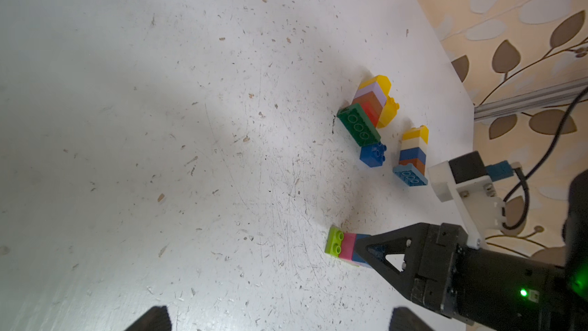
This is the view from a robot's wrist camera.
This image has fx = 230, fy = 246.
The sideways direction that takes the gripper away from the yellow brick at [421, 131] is left.
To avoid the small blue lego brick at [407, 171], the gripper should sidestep left.
